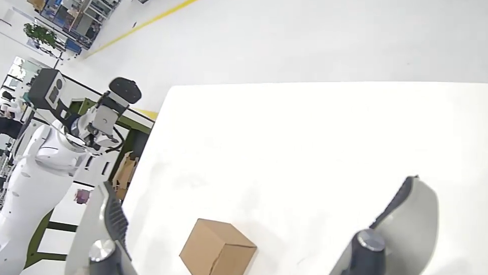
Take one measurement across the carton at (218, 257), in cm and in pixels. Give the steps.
Physical size ≈ 11.3 cm
Endpoints: (187, 240), (244, 272)
Size in the image = √((244 − 187)² + (272 − 240)²) = 65 px
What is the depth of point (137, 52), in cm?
319.5
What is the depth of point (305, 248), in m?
0.360
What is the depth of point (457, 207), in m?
0.253
